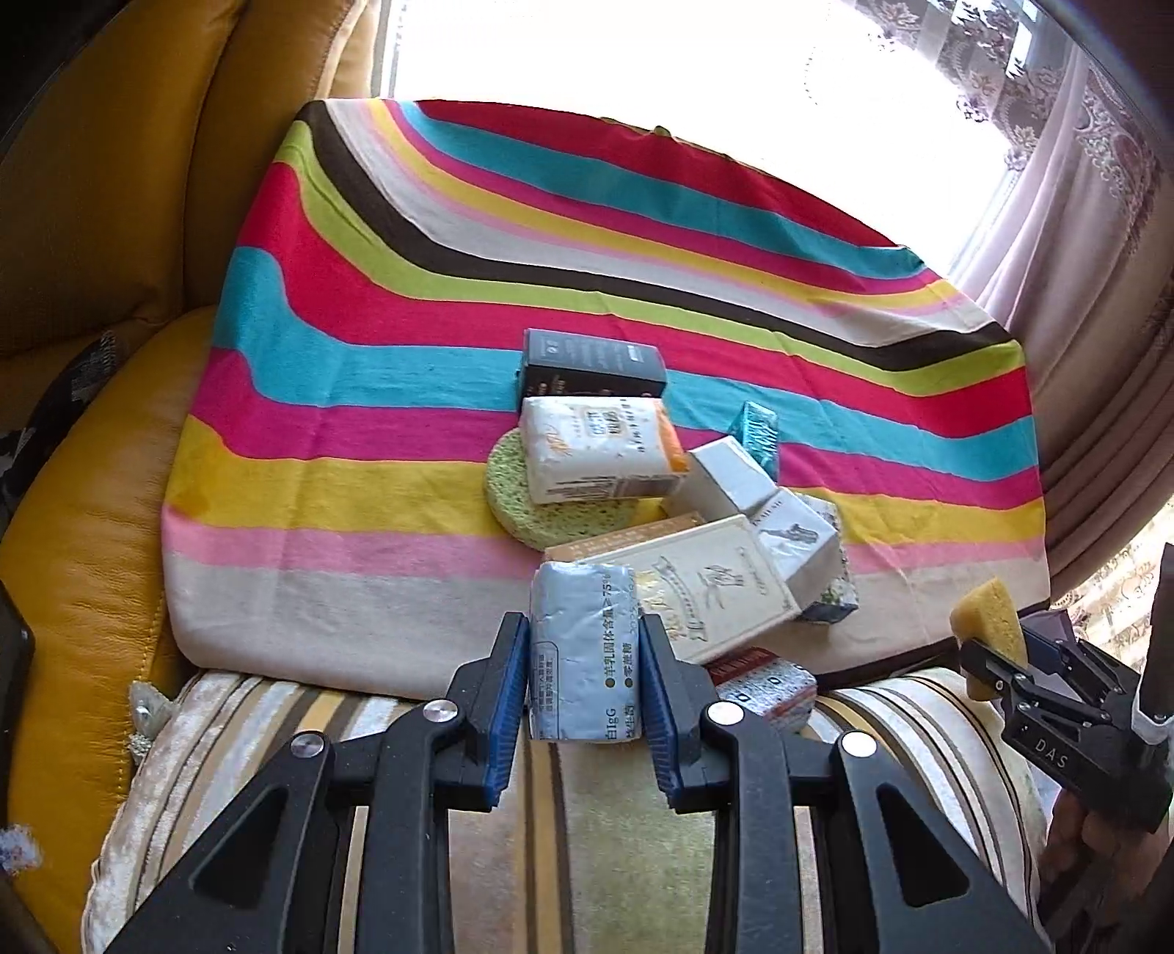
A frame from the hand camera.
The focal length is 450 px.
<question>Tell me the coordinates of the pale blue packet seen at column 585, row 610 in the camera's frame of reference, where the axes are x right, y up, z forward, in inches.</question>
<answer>(0.1, -1.0, 4.2)</answer>
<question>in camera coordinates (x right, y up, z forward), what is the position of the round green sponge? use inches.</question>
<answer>(-0.7, -0.3, 8.2)</answer>
